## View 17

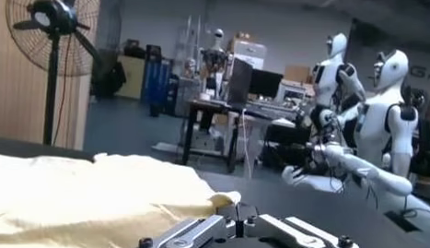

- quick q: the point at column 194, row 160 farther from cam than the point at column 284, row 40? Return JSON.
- {"estimate": false}
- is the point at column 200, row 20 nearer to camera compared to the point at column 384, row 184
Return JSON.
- {"estimate": false}
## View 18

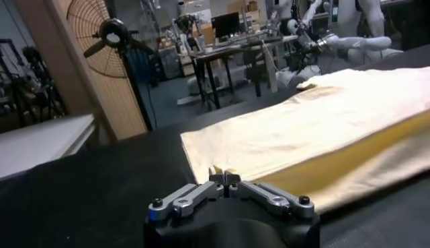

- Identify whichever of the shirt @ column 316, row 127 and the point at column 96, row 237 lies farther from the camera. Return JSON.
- {"estimate": "shirt @ column 316, row 127"}
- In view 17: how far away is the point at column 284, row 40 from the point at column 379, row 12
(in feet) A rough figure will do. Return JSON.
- {"estimate_ft": 7}
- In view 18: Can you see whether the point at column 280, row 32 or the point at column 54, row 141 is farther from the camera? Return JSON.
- {"estimate": "point at column 280, row 32"}
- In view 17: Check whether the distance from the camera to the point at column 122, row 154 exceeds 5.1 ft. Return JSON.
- {"estimate": true}
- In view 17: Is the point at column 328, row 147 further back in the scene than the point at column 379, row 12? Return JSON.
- {"estimate": false}
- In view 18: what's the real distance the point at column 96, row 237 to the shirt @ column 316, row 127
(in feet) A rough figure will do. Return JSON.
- {"estimate_ft": 1}
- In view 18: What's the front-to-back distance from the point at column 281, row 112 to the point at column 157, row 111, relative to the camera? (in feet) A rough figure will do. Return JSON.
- {"estimate_ft": 10}
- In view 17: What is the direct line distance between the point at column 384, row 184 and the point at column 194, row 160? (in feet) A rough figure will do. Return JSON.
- {"estimate_ft": 8}
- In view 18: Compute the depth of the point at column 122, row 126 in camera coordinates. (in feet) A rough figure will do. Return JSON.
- {"estimate_ft": 6}
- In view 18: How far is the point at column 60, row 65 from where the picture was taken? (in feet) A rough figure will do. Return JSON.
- {"estimate_ft": 4}
